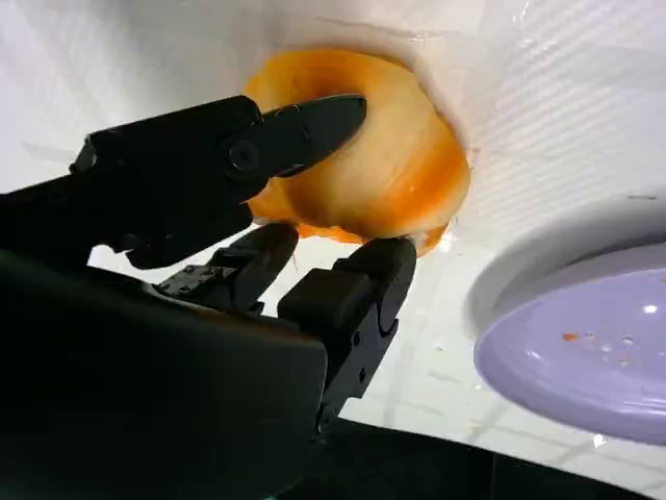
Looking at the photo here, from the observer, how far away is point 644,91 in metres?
0.125

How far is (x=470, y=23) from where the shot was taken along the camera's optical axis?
12.6 centimetres

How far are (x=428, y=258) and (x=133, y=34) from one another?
16.8cm

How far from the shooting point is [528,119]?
0.467ft

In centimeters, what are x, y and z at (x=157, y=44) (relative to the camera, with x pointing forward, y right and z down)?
(16.6, -7.2, -8.6)

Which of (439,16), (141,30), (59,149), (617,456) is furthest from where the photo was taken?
(617,456)

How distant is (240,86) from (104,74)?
0.070 m

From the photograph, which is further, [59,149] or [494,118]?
[59,149]

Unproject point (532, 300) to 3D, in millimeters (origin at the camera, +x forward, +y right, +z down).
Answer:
(181, 89, 21)

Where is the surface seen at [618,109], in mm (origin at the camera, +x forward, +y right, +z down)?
(131, 93, -47)

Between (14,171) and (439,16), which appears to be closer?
(439,16)

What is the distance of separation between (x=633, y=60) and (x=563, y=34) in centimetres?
2.2

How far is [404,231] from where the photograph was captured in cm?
15.2

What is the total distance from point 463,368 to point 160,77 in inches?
10.43

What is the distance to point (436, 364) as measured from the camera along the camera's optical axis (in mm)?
303

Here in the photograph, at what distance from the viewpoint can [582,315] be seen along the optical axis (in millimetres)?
203

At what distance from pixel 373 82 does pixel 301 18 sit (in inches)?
1.36

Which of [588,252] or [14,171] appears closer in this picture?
[588,252]

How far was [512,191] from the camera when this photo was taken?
0.167 meters

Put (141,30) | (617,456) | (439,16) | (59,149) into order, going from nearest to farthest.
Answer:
1. (439,16)
2. (141,30)
3. (59,149)
4. (617,456)

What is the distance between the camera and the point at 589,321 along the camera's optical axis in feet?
0.673

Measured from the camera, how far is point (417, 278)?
23.1 centimetres

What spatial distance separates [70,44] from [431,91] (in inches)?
6.26
